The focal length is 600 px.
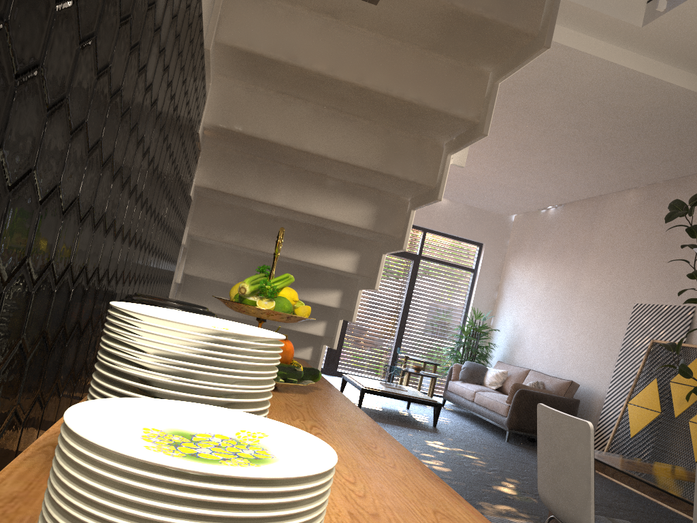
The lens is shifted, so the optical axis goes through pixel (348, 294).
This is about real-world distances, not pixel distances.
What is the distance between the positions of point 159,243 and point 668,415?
6.09 meters

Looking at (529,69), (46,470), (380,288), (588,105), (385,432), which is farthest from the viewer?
(380,288)

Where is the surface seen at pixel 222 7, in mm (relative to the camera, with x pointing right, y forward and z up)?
(-367, 1752, 834)

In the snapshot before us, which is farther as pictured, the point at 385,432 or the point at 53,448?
the point at 385,432

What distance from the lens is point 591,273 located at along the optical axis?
8385mm

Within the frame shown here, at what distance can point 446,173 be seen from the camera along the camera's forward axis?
2.18m

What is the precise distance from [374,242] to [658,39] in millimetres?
3092

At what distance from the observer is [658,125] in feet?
18.1

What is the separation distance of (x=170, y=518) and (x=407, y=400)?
23.1 ft

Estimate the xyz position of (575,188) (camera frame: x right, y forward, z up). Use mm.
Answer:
(3046, 8088, 1418)

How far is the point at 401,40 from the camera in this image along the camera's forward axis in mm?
1867

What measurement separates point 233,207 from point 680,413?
5362 millimetres

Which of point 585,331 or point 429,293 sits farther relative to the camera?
point 429,293

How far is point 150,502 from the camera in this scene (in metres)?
0.39

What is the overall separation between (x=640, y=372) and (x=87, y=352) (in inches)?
276

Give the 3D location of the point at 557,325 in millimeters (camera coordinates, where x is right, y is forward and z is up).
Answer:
(3092, 8905, -460)

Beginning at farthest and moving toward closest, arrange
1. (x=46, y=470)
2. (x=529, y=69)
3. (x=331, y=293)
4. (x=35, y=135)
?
(x=529, y=69), (x=331, y=293), (x=46, y=470), (x=35, y=135)

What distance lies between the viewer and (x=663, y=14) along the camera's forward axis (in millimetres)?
4052

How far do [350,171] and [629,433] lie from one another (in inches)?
230

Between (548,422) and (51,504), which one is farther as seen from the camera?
(548,422)

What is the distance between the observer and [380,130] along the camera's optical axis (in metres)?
2.17

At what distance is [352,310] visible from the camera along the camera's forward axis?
3.06m

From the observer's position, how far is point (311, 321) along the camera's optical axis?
3320 millimetres
